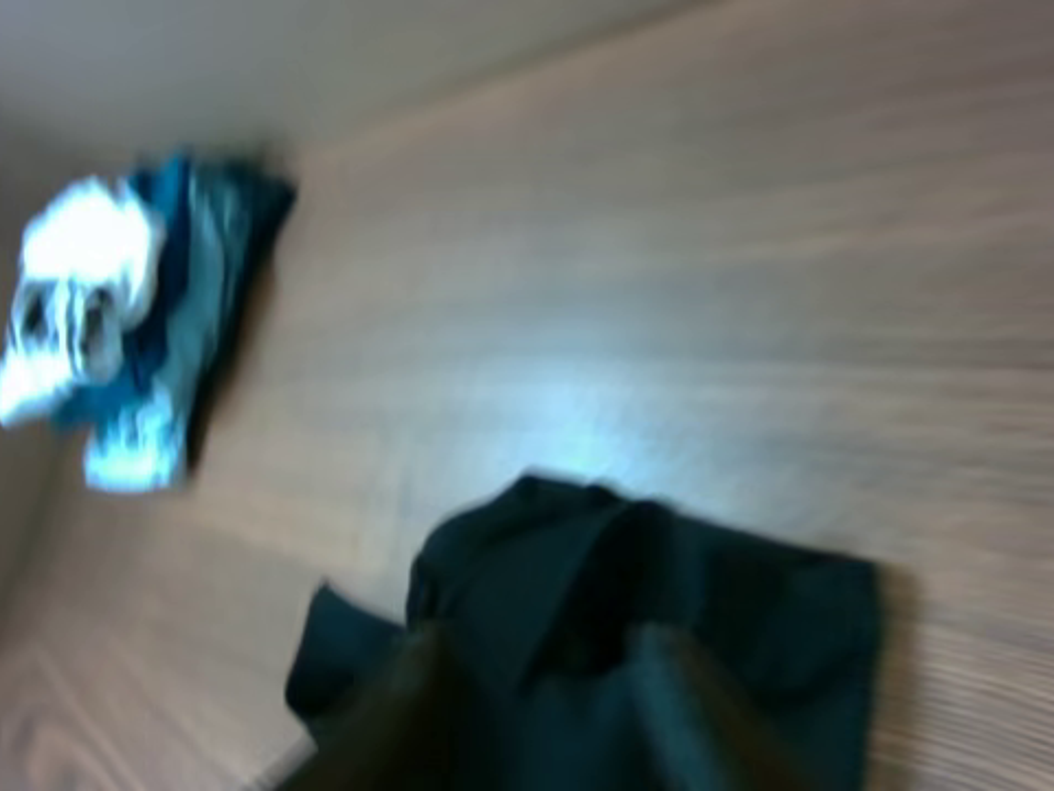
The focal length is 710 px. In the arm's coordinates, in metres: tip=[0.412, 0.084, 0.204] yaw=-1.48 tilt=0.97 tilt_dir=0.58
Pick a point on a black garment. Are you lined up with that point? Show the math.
Black garment: pixel (567, 563)
Spot straight below the gripper: (894, 673)
Offset right in the image ≈ -0.127 m
Offset up in the image ≈ 0.048 m
Image right, in the arm's axes = (cos(yaw), sin(yaw)) = (cos(-1.48), sin(-1.48)) = (0.091, -0.996)
Image up, in the arm's axes = (-sin(yaw), cos(yaw)) = (0.996, 0.091)
Move = offset right × image right + offset up × image up = -0.127 × (0.091, -0.996) + 0.048 × (0.996, 0.091) = (0.036, 0.131) m
New position = tip + move = (0.412, 0.084) + (0.036, 0.131) = (0.448, 0.215) m
Distance to move = √(0.036² + 0.131²) = 0.136 m
Lined up (within 0.02 m)? 0.136 ≥ 0.02, so no
